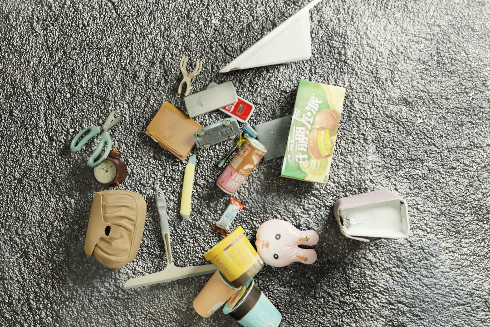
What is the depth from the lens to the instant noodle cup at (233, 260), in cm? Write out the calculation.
Opposite edges: (221, 240), (252, 278)
Physical size across the line of sight ≈ 12.2 cm
Apparent size = √((252 − 221)² + (278 − 240)²) = 49 px
Focal length ≈ 420 px
Depth = focal length × physical size / apparent size = 420 × 12.2 / 49 = 104.6 cm
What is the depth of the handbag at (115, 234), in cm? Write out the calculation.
Opposite edges: (115, 189), (115, 269)
Physical size across the line of sight ≈ 21.0 cm
Apparent size = 269 − 189 = 80 px
Depth = focal length × physical size / apparent size = 420 × 21.0 / 80 = 110.2 cm
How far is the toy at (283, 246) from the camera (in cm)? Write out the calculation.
Opposite edges: (255, 242), (318, 242)
Physical size across the line of sight ≈ 15.9 cm
Apparent size = 318 − 255 = 63 px
Depth = focal length × physical size / apparent size = 420 × 15.9 / 63 = 106.0 cm
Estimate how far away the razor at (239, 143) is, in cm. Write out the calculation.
Opposite edges: (249, 124), (218, 168)
Physical size across the line of sight ≈ 13.9 cm
Apparent size = √((249 − 218)² + (168 − 124)²) = 54 px
Depth = focal length × physical size / apparent size = 420 × 13.9 / 54 = 108.1 cm
